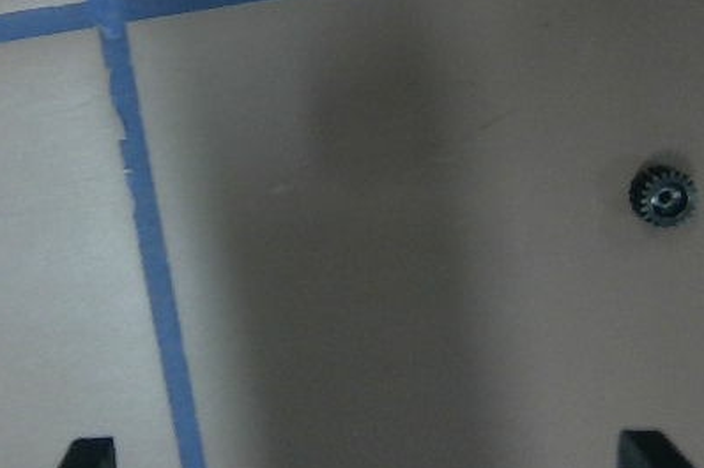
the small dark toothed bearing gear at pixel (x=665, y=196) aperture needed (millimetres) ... 24
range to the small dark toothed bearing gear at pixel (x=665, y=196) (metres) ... 0.301
